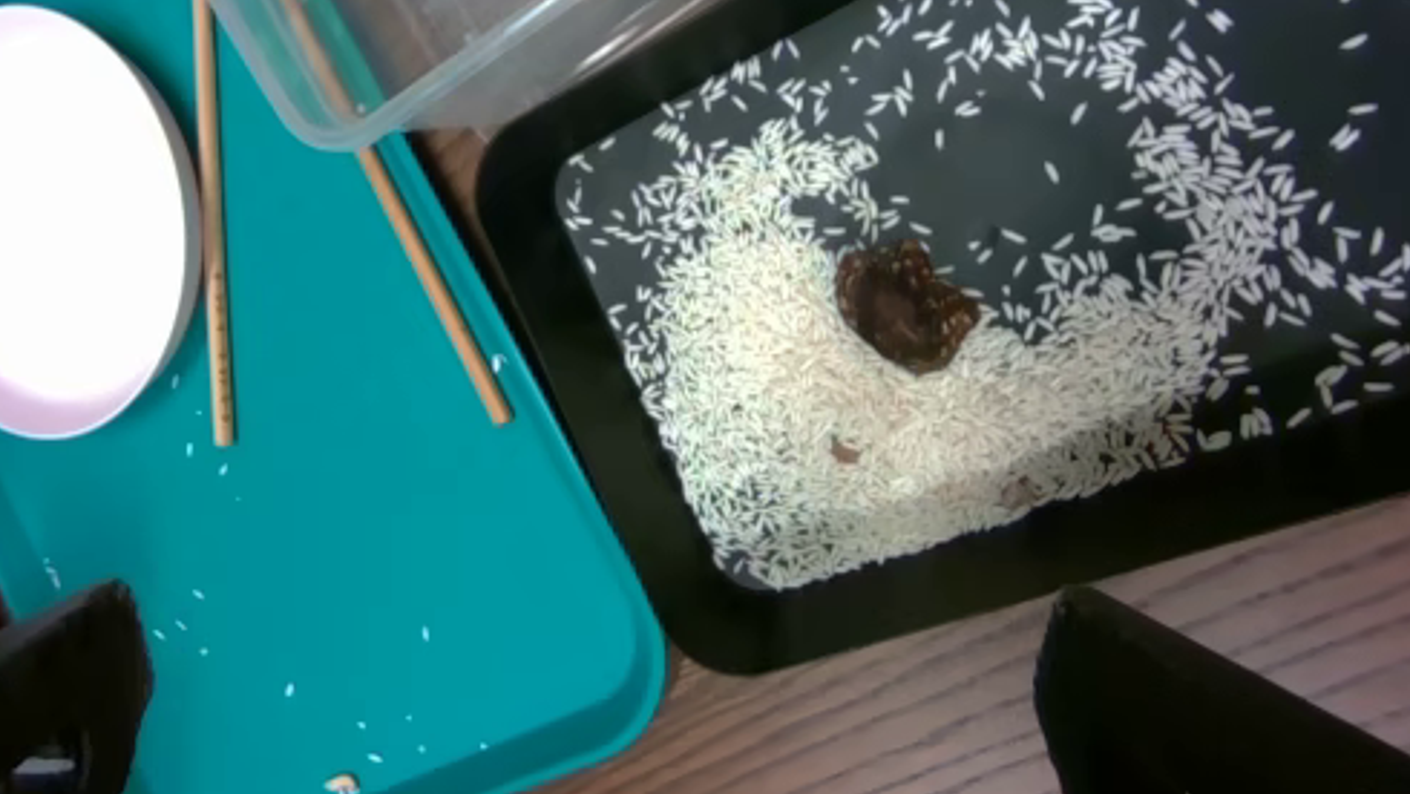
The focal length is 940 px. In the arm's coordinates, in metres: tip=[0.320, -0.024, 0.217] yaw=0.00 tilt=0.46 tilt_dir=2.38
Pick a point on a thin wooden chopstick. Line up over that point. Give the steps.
Thin wooden chopstick: at (418, 257)
Spot straight below the gripper: (825, 327)
Gap right in the image ≈ -0.149 m
Gap up in the image ≈ 0.018 m
Image right, in the arm's axes = (cos(yaw), sin(yaw)) = (cos(0.00), sin(0.00)) = (1.000, 0.000)
Image up, in the arm's axes = (-sin(yaw), cos(yaw)) = (0.000, 1.000)
Move = gap right · image right + gap up · image up = -0.149 · (1.000, 0.000) + 0.018 · (0.000, 1.000) = (-0.149, 0.018) m
Target = tip + move = (0.320, -0.024) + (-0.149, 0.018) = (0.171, -0.006) m
Length of the move = √((-0.149)² + 0.018²) = 0.150 m
Lined up already (within 0.02 m)? 0.150 ≥ 0.02, so no
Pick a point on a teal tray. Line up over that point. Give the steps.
Teal tray: at (412, 645)
Spot straight below the gripper: (825, 327)
Gap right in the image ≈ -0.157 m
Gap up in the image ≈ -0.138 m
Image right, in the arm's axes = (cos(yaw), sin(yaw)) = (cos(0.00), sin(0.00)) = (1.000, 0.000)
Image up, in the arm's axes = (-sin(yaw), cos(yaw)) = (0.000, 1.000)
Move = gap right · image right + gap up · image up = -0.157 · (1.000, 0.000) + (-0.138) · (0.000, 1.000) = (-0.157, -0.138) m
Target = tip + move = (0.320, -0.024) + (-0.157, -0.138) = (0.163, -0.162) m
Length of the move = √((-0.157)² + (-0.138)²) = 0.209 m
Lined up already (within 0.02 m)? 0.209 ≥ 0.02, so no
